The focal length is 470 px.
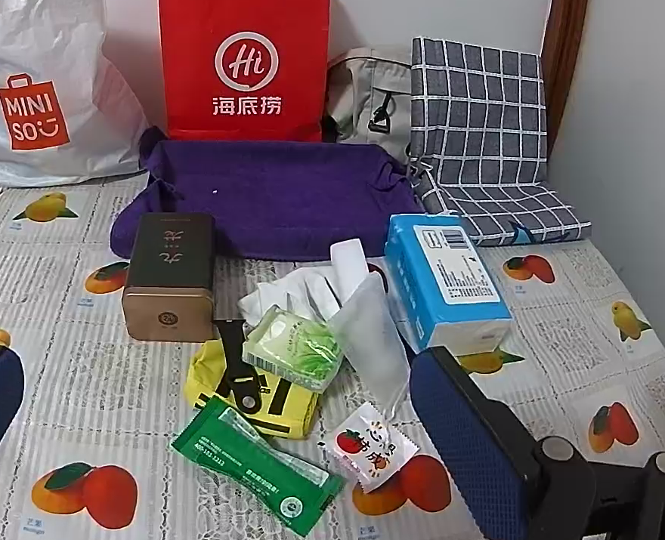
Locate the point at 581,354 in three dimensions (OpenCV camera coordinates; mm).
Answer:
(293, 102, 478)

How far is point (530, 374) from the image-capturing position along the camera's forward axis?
447 mm

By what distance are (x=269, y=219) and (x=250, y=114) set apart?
0.168 meters

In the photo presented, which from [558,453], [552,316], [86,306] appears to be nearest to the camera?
[558,453]

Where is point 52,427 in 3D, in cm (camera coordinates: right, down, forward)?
(-22.0, 13.8, 31.7)

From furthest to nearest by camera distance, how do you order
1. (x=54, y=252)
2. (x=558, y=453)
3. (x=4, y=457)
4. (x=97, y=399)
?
(x=54, y=252) → (x=97, y=399) → (x=4, y=457) → (x=558, y=453)

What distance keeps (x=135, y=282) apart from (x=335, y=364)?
7.25 inches

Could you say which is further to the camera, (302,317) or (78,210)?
(78,210)

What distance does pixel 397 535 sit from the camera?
0.315 metres

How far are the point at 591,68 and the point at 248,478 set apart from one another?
2.830 ft

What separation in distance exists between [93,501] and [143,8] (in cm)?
65.7

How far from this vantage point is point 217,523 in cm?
29.9

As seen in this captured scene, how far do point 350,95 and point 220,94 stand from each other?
19.9 centimetres

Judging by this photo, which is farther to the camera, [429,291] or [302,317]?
[429,291]

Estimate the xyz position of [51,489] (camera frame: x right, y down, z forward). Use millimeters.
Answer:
(-201, 179, 281)

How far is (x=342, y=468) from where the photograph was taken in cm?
35.4

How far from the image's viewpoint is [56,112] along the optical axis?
0.459 m

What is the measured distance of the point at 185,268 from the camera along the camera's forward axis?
0.400 m

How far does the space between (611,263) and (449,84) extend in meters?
0.456

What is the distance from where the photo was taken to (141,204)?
49.4 cm

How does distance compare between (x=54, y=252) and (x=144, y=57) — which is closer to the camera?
(x=54, y=252)

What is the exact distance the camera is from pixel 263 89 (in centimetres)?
59.8

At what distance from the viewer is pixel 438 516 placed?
331 mm
